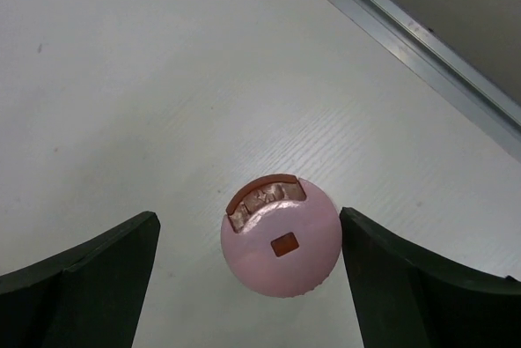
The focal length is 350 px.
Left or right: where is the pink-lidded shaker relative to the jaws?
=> right
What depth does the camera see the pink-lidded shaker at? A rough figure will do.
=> 13 centimetres
